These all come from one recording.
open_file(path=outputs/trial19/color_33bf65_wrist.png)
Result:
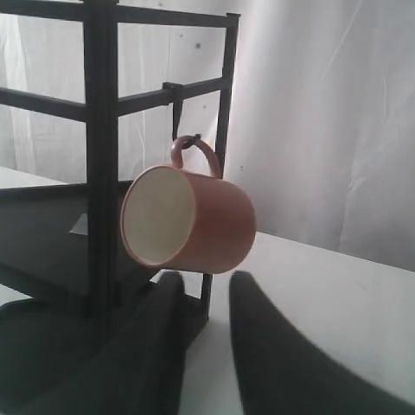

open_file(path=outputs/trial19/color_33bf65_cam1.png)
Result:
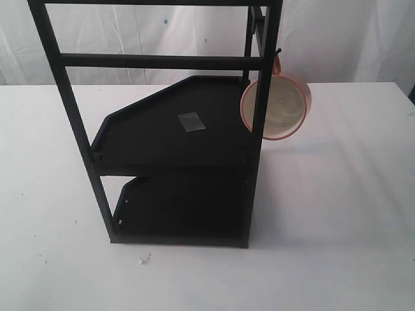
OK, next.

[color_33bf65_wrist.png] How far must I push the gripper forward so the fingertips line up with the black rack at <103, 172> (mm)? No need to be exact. 179 mm
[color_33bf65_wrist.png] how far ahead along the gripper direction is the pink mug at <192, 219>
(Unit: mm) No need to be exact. 192 mm
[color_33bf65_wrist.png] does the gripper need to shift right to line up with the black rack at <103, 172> No
